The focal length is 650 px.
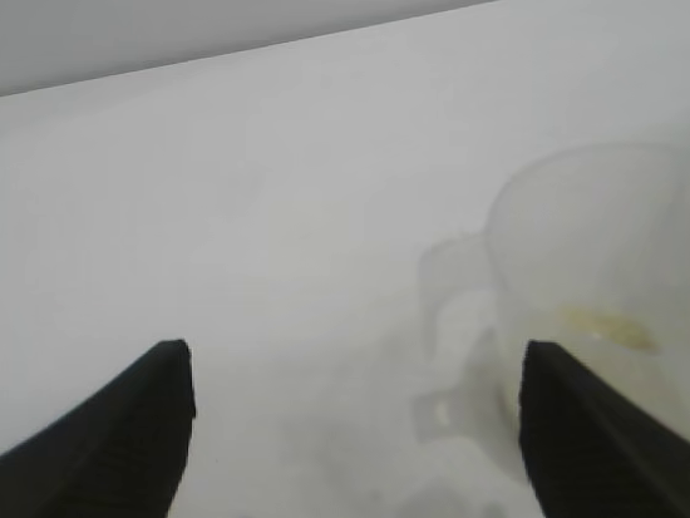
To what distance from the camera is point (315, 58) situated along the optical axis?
0.400 meters

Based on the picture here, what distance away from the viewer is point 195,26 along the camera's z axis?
16.38 inches

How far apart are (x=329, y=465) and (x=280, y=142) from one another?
186mm

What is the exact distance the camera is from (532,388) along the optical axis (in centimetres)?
11.5

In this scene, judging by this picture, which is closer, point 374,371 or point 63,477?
point 63,477

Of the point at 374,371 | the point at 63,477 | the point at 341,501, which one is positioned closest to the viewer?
the point at 63,477

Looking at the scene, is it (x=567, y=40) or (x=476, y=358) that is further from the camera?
(x=567, y=40)

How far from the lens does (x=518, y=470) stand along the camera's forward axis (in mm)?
196

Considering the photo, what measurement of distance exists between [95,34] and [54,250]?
17.8 centimetres

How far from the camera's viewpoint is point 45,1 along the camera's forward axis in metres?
0.396

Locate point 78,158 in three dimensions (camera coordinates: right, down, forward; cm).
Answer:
(-14.6, -5.5, 35.9)

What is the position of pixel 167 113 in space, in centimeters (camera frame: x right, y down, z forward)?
(-10.4, -8.5, 38.0)

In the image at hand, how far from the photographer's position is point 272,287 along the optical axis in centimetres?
26.6

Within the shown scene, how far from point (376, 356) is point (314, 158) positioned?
0.128 meters

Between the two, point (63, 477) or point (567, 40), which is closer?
point (63, 477)

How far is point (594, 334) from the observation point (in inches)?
8.86

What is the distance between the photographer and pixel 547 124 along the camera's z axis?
315mm

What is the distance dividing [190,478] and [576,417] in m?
0.149

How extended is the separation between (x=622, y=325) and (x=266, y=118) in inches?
8.62

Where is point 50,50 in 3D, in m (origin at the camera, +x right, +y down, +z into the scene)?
(-0.189, -0.134, 0.419)

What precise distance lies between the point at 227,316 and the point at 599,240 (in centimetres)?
14.9

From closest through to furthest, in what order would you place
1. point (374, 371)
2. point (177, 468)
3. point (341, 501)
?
point (177, 468)
point (341, 501)
point (374, 371)

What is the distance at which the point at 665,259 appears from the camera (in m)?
0.244
